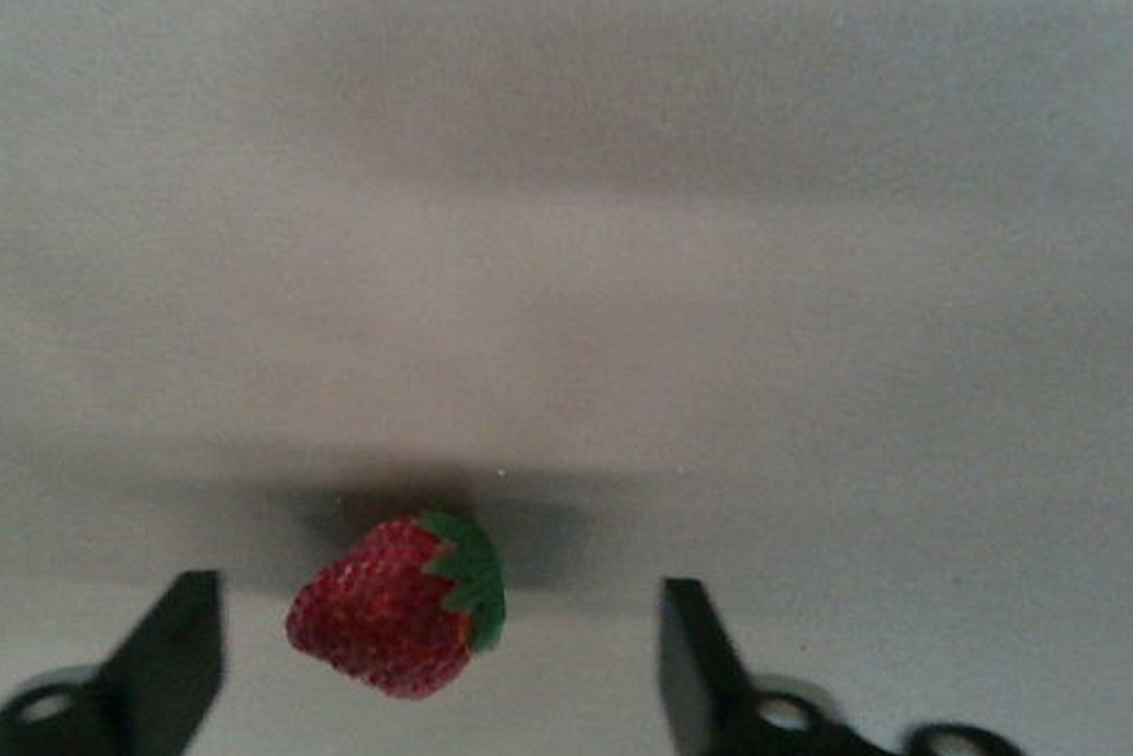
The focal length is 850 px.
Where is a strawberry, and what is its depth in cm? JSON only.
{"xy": [398, 612], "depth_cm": 14.7}
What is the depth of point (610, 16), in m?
0.133
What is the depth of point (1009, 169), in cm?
14.2
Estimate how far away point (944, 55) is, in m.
0.135
